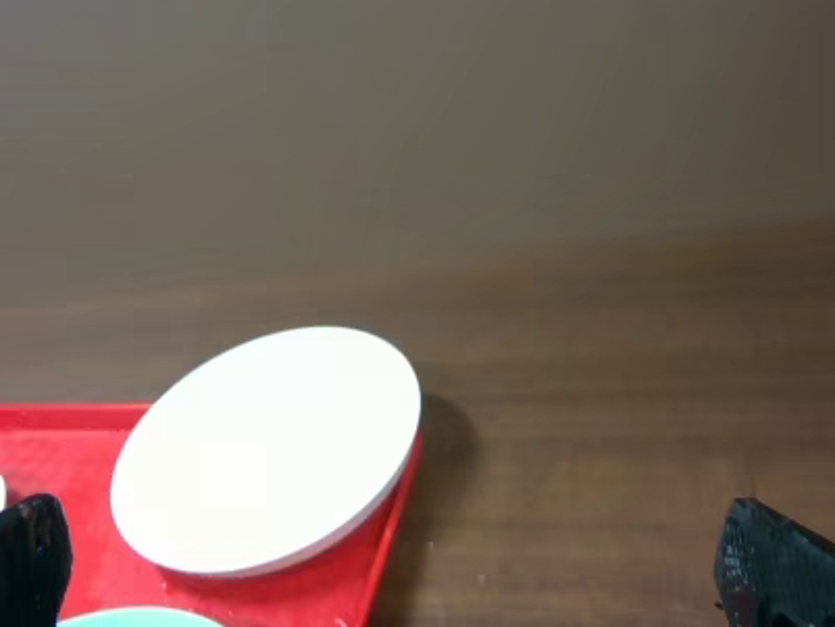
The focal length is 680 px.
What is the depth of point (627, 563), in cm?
29.8
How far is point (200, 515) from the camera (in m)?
0.372
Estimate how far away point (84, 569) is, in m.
0.361
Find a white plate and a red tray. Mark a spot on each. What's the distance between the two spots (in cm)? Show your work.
White plate: pixel (263, 457), depth ≈ 41.1 cm
Red tray: pixel (296, 609), depth ≈ 30.9 cm
Difference across the image ≈ 5.6 cm
Depth difference = 41.1 - 30.9 = 10.2 cm
Total distance = sqrt(difference across the image^2 + depth difference^2) = sqrt(5.6^2 + 10.2^2) = 11.6 cm
